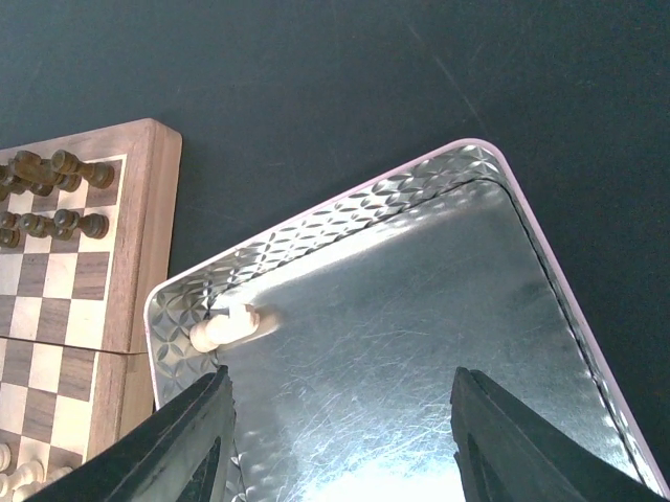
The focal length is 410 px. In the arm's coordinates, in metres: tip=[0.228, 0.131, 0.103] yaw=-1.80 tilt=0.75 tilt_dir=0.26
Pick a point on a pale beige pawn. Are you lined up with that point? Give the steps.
Pale beige pawn: pixel (222, 329)
Spot straight below the gripper: (427, 365)
Offset right in the image ≈ -0.099 m
Offset up in the image ≈ 0.016 m
Image right, in the arm's axes = (cos(yaw), sin(yaw)) = (cos(-1.80), sin(-1.80)) = (-0.227, -0.974)
Image up, in the arm's axes = (-sin(yaw), cos(yaw)) = (0.974, -0.227)
Move = offset right * image right + offset up * image up = -0.099 * (-0.227, -0.974) + 0.016 * (0.974, -0.227) = (0.038, 0.093) m
New position = tip + move = (0.228, 0.131) + (0.038, 0.093) = (0.266, 0.224) m
Distance to move = sqrt(0.038^2 + 0.093^2) = 0.100 m
Lined up (within 0.02 m)? 0.100 >= 0.02, so no
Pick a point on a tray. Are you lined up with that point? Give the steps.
Tray: pixel (422, 274)
Spot straight below the gripper: (427, 365)
Offset right in the image ≈ 0.000 m
Offset up in the image ≈ 0.041 m
Image right, in the arm's axes = (cos(yaw), sin(yaw)) = (cos(-1.80), sin(-1.80)) = (-0.227, -0.974)
Image up, in the arm's axes = (-sin(yaw), cos(yaw)) = (0.974, -0.227)
Move = offset right * image right + offset up * image up = 0.000 * (-0.227, -0.974) + 0.041 * (0.974, -0.227) = (0.040, -0.009) m
New position = tip + move = (0.228, 0.131) + (0.040, -0.009) = (0.268, 0.122) m
Distance to move = sqrt(0.040^2 + (-0.009)^2) = 0.041 m
Lined up (within 0.02 m)? 0.041 >= 0.02, so no
